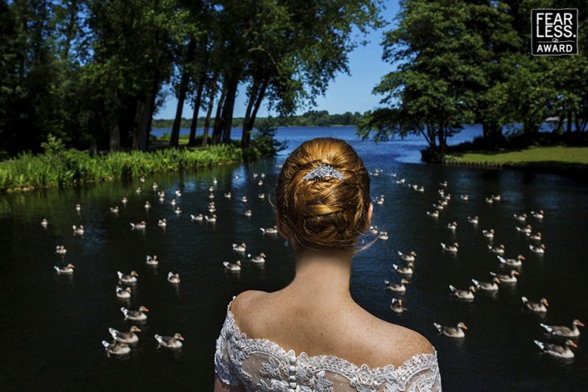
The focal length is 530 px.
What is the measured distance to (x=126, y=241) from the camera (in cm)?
2153

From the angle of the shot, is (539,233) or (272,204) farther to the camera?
(539,233)

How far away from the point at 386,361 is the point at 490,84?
51.5m

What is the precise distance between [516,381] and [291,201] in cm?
1013

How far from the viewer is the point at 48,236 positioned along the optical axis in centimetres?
2220

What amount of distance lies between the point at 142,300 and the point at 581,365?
448 inches

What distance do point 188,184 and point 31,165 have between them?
1022cm

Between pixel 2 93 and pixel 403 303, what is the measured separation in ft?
132

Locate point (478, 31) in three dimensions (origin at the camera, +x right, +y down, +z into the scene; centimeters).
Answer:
(1839, -1642, 5250)

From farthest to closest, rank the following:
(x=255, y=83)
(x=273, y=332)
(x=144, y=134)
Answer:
(x=255, y=83), (x=144, y=134), (x=273, y=332)

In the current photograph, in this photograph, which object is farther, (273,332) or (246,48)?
(246,48)

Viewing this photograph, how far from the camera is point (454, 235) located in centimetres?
2211

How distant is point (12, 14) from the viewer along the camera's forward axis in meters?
43.7

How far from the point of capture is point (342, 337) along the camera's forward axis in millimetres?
2291

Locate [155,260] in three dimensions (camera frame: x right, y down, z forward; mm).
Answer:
(-4888, 2267, 18484)

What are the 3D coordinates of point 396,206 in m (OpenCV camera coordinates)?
(5.52, 0.56, 28.22)

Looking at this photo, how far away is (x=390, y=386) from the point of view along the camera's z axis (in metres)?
2.22

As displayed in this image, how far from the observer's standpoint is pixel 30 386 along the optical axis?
1064 cm

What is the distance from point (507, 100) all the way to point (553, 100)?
19.6ft

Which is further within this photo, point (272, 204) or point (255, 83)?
point (255, 83)

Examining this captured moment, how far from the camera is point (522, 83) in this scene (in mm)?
36812

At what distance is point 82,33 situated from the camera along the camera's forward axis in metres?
41.9

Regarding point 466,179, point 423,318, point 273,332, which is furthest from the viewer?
point 466,179
